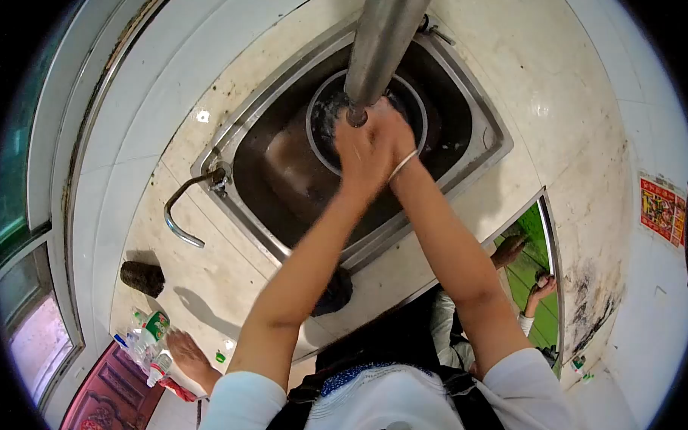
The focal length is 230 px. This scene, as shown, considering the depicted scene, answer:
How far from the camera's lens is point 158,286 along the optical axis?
17.44 inches

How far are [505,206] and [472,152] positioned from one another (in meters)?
0.131

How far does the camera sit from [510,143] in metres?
0.348

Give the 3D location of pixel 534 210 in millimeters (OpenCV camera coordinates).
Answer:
(519, -25, 479)

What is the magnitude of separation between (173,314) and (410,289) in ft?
2.130

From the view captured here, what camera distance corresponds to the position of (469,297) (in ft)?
0.829

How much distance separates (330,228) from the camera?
0.282 metres

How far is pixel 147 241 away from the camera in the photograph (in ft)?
1.450

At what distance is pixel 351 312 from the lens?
470mm

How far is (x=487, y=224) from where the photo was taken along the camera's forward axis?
403mm

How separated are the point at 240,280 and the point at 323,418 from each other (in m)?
0.364

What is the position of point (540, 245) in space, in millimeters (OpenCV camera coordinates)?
(612, 82, 532)

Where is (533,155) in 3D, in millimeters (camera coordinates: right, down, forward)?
(393, -135, 356)

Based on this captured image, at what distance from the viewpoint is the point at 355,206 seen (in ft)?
0.950

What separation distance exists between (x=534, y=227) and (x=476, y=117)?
1.392 ft

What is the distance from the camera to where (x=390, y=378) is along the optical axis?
0.610 ft
